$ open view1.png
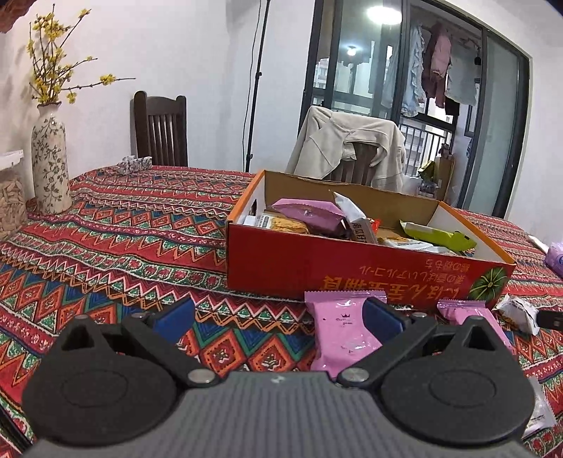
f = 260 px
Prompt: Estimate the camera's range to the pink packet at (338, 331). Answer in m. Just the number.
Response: 0.19

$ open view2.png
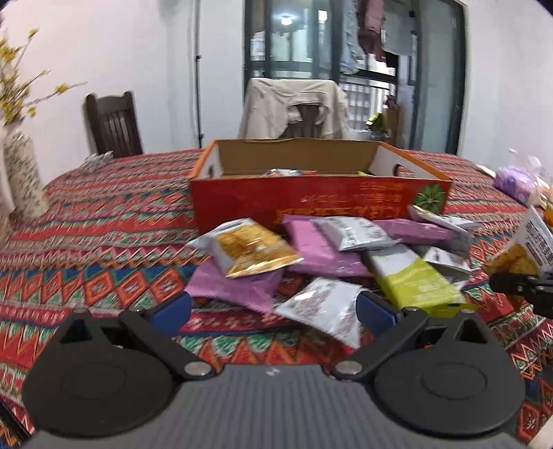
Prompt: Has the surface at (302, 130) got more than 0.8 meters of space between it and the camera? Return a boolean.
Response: true

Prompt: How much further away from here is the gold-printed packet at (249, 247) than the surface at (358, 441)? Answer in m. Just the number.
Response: 0.16

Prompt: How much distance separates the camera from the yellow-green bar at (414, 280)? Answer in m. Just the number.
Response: 0.17

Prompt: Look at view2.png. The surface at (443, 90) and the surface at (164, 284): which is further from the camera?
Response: surface at (443, 90)

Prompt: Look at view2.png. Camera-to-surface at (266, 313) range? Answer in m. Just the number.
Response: 0.20

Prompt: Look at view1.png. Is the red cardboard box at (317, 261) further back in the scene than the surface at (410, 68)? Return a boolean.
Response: false

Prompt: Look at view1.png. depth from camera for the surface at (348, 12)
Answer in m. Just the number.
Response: 1.52

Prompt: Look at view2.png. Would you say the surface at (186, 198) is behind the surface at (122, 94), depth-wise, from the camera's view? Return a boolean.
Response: false

